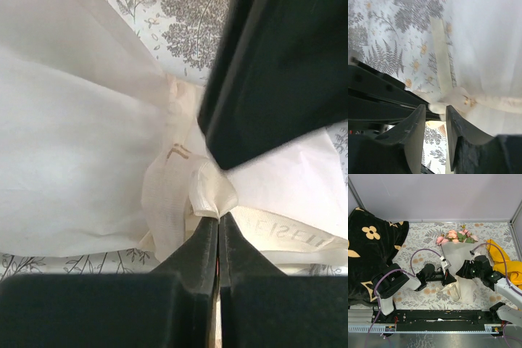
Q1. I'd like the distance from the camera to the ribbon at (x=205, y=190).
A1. roughly 12.7cm

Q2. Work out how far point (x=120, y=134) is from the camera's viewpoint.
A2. roughly 16.5cm

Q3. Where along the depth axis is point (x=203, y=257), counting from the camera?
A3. roughly 8.8cm

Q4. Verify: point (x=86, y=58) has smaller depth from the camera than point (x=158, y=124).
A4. no

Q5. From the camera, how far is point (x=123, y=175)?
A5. roughly 16.2cm

